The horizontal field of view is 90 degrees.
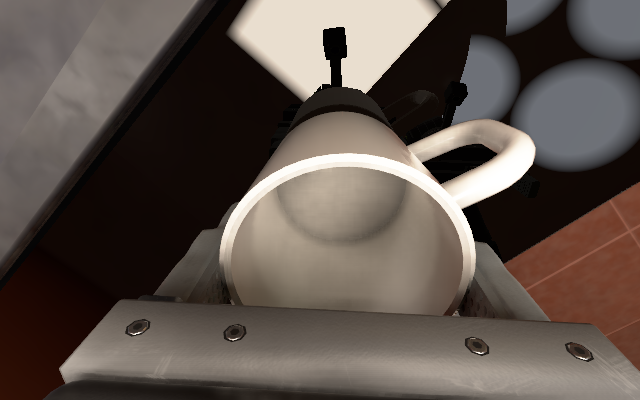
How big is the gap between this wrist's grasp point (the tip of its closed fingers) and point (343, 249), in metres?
0.038

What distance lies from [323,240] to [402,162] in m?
0.115

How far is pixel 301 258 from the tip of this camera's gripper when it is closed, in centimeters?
3.2

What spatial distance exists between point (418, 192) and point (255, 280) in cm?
8.8

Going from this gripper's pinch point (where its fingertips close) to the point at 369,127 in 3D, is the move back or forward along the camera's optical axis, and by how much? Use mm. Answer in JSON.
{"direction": "back", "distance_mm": 25}

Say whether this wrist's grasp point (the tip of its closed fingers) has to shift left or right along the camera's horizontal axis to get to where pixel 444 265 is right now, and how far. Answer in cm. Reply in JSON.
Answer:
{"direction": "right", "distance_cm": 3.8}

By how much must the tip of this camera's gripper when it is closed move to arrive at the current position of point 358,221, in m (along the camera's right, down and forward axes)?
(0.013, 0.001, 0.035)

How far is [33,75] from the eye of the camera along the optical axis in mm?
168

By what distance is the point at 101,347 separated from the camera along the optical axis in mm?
64

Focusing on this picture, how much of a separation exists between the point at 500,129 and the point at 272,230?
11.3 centimetres

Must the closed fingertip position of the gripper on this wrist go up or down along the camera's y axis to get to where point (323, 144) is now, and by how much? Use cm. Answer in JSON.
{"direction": "up", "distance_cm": 3.1}

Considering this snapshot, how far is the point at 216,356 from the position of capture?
0.063 metres

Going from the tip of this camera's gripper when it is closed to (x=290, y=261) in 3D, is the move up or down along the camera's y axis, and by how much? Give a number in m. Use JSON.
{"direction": "down", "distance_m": 0.020}

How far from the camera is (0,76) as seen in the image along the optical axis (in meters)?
0.169

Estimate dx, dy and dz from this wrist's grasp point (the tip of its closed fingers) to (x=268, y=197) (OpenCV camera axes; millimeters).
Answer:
(-38, -13, 7)

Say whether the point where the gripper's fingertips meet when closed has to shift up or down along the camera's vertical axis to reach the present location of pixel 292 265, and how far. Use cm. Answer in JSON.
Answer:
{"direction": "down", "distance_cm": 2.2}

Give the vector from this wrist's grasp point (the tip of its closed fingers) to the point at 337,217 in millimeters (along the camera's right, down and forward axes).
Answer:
(0, -1, 35)

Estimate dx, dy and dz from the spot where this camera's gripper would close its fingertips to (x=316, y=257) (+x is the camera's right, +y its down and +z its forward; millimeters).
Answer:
(-12, 21, 22)

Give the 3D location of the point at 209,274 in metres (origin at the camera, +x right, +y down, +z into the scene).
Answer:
(-0.037, 0.025, 0.107)

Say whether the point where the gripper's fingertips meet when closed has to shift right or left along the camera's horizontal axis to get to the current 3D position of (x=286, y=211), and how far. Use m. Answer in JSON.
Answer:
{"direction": "left", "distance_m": 0.031}
